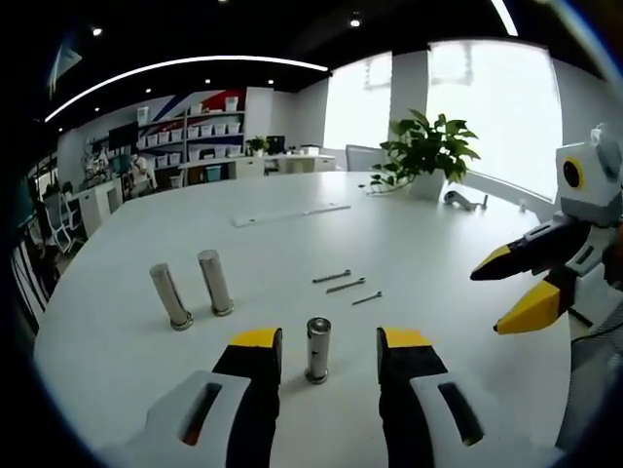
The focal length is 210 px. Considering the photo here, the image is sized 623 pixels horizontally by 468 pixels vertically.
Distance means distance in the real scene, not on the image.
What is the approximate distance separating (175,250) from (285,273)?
0.207 meters

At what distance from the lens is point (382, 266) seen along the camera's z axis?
0.943ft

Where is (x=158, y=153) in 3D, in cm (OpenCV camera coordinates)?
(-390.5, -199.7, 333.6)

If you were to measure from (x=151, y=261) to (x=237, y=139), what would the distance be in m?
5.073

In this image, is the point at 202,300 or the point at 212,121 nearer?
the point at 202,300

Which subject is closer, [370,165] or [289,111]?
[370,165]

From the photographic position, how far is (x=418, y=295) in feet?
0.746

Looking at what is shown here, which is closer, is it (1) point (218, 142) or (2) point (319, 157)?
(2) point (319, 157)

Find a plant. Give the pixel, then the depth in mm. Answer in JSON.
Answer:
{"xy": [426, 150], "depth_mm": 660}

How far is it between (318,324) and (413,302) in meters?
0.154

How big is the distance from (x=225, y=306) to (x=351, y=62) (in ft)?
15.244

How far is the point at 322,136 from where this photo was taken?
14.072 ft

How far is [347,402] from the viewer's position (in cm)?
11.3

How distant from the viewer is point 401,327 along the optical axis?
0.602 feet

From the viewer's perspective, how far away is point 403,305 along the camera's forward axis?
21.2cm

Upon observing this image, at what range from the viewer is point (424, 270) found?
28.1 cm

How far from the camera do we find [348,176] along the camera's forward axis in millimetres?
1083

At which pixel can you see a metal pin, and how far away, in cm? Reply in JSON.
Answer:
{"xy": [318, 348], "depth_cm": 11.0}

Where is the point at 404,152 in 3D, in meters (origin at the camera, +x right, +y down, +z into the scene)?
(0.322, -0.347, 0.736)
